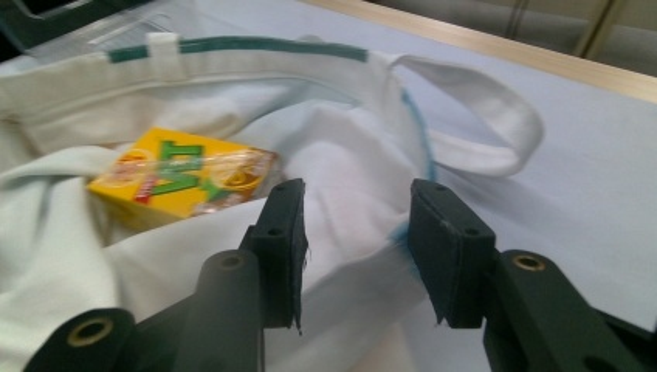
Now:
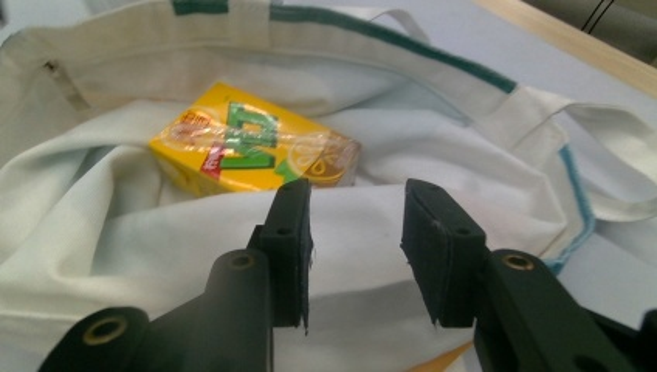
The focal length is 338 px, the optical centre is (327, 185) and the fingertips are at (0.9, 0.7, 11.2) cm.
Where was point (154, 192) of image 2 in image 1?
[103, 234]
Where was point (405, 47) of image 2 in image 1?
[286, 50]
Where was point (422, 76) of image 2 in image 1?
[306, 72]
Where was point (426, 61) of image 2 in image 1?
[305, 56]
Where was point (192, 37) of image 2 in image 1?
[128, 82]
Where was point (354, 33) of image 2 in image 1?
[246, 50]
